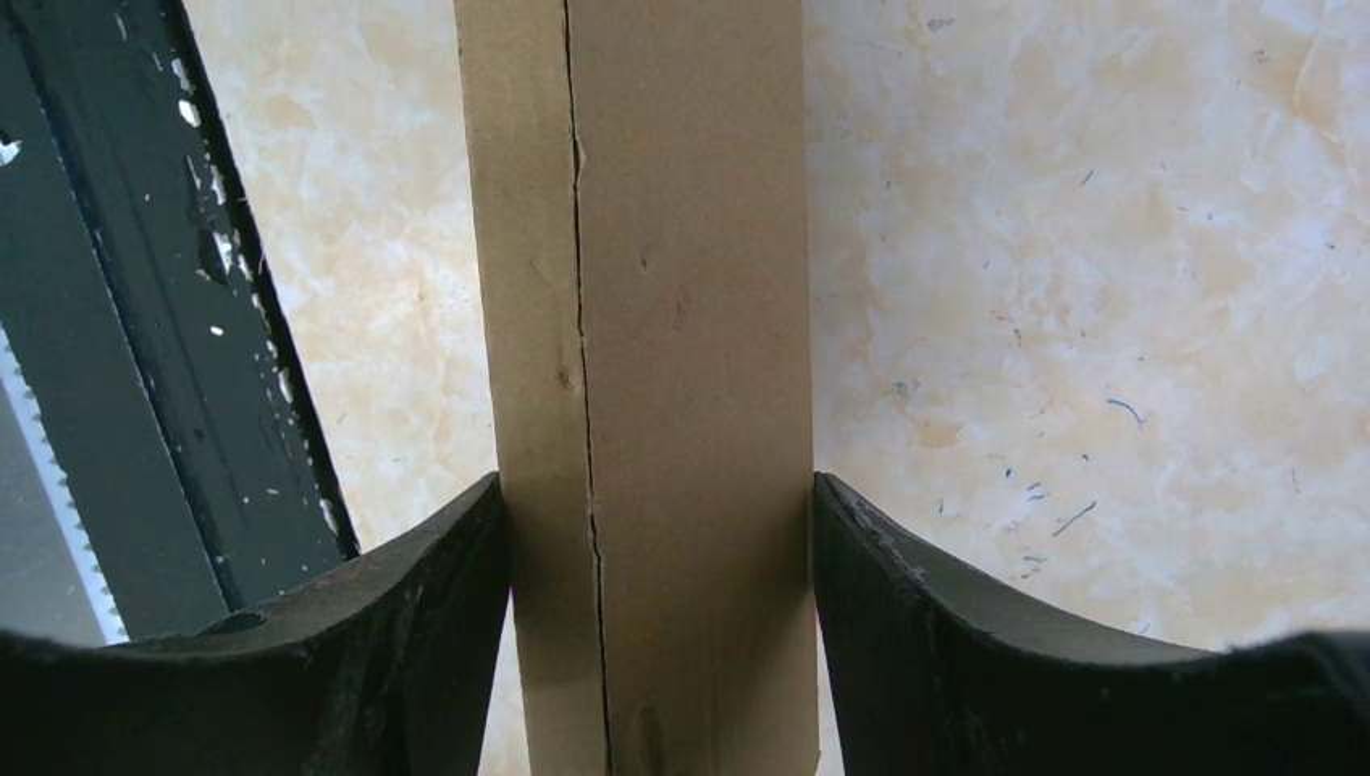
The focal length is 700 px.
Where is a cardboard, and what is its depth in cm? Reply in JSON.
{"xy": [635, 101], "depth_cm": 11.6}
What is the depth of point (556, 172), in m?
0.11
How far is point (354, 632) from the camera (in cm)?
7.3
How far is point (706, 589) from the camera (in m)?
0.12
